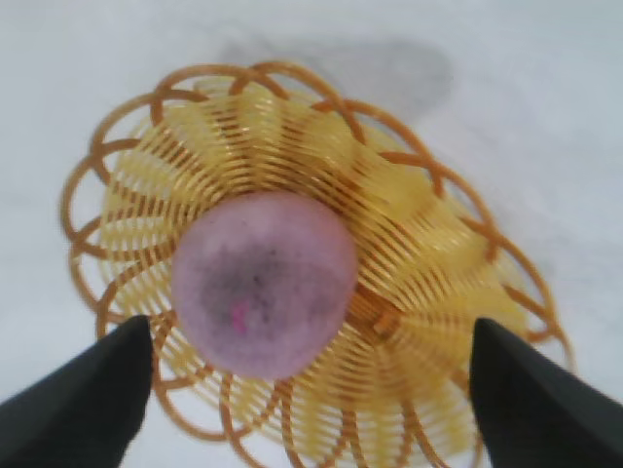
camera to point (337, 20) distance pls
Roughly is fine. 21 centimetres
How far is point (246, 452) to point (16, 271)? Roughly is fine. 14 centimetres
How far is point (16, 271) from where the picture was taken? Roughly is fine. 23 centimetres
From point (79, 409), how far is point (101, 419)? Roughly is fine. 1 centimetre
